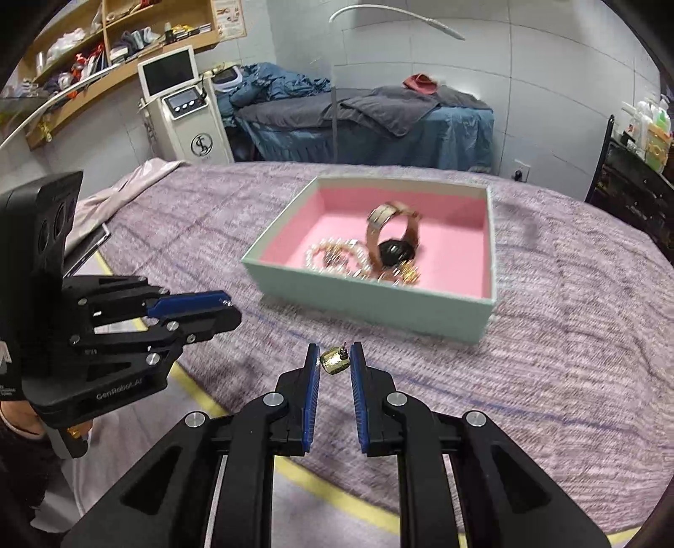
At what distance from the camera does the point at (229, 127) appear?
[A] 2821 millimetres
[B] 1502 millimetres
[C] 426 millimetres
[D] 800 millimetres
B
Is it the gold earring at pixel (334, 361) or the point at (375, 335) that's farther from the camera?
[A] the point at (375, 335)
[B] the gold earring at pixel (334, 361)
A
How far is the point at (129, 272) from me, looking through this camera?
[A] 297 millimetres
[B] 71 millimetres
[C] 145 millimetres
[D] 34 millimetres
A
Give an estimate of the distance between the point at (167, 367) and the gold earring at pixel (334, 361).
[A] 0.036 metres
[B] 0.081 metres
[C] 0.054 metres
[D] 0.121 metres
B
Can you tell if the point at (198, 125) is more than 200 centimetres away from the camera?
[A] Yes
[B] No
B
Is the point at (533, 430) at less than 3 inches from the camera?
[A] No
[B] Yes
A
